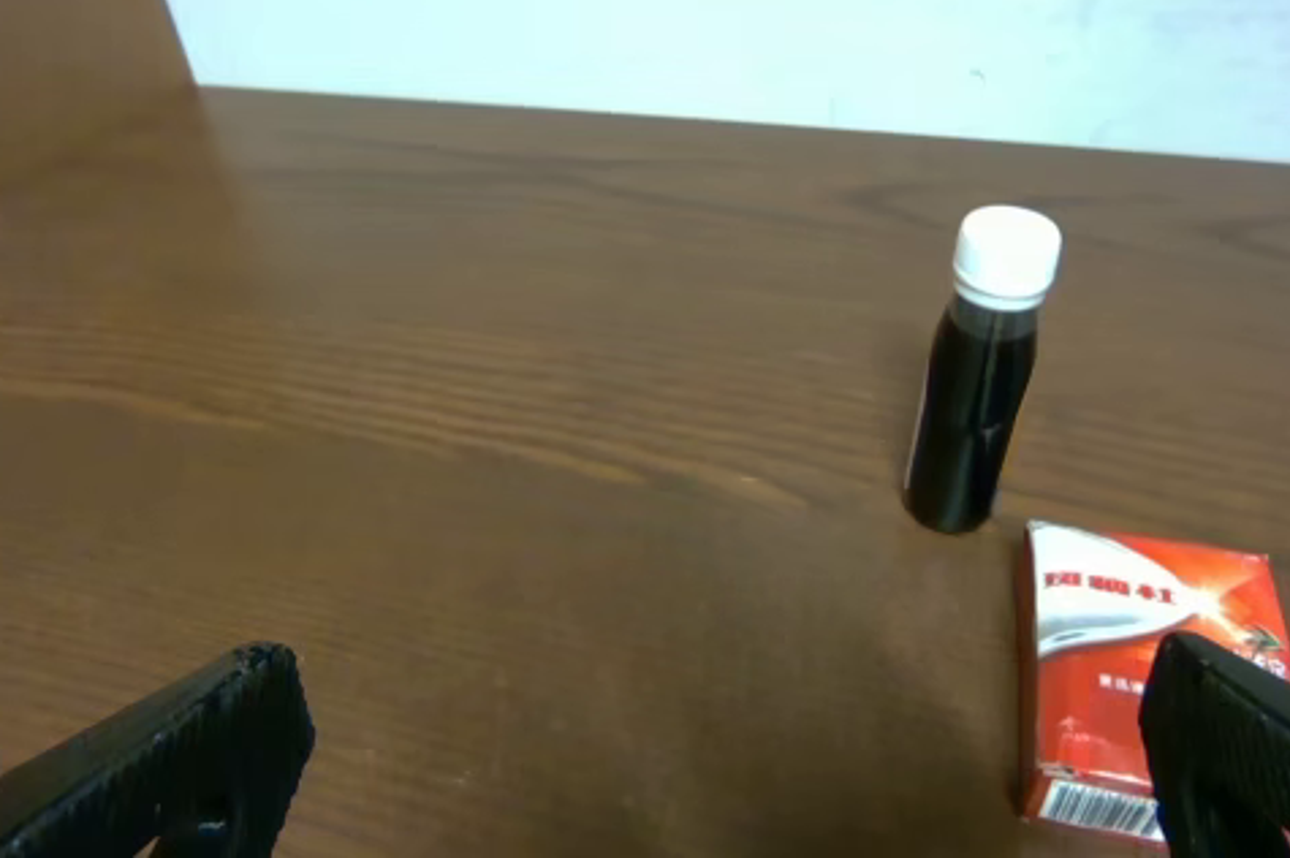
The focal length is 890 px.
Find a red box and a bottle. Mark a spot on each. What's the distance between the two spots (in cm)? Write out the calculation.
Red box: pixel (1117, 587), depth ≈ 25.7 cm
Bottle: pixel (1008, 237), depth ≈ 25.3 cm
Offset in the image plane ≈ 10.7 cm
Depth offset = 25.7 - 25.3 = 0.4 cm
Straight-line distance = √(offset in the image plane² + depth offset²) = √(10.7² + 0.4²) = 10.7 cm
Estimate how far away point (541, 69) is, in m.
0.611
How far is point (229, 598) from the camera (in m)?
0.297
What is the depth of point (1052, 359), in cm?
39.4
